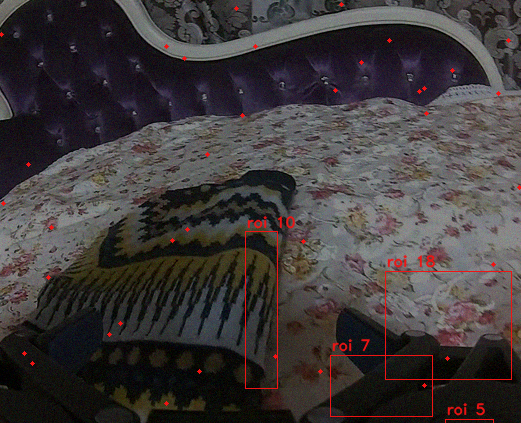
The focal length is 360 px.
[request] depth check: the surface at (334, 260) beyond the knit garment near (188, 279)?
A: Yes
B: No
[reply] A
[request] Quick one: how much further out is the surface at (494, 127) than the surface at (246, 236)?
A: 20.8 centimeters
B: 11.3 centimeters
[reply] A
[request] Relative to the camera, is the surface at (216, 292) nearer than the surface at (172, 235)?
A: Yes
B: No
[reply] A
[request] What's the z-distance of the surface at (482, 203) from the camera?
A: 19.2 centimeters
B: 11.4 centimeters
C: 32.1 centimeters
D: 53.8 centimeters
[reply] C
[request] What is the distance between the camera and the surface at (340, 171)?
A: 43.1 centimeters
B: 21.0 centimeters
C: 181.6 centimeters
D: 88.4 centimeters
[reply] A
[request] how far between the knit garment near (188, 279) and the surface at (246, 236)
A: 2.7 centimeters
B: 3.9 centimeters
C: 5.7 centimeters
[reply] C
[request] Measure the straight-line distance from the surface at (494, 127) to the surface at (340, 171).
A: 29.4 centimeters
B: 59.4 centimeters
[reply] A
